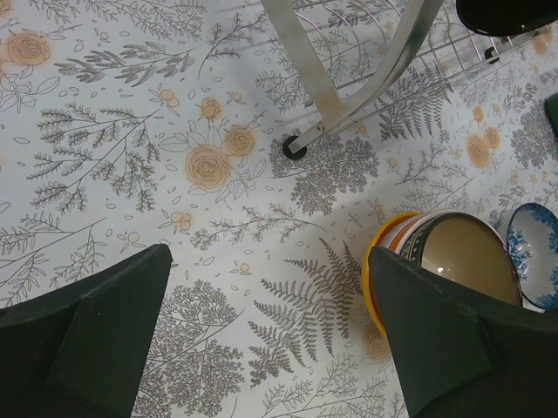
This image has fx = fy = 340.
side-to-side offset of the dish rack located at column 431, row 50 from fingertips
Use mm. Tell me briefly. 208 mm right or so.
side-to-side offset of the blue-patterned bowl located at column 532, row 237 from fingertips
Use mm. Tell me briefly. 326 mm right or so.
how far forward along the tool axis is the blue-patterned bowl located at column 532, row 237 relative to the finger tips
Use mm. Tell me briefly. Roughly 167 mm ahead of the tips.
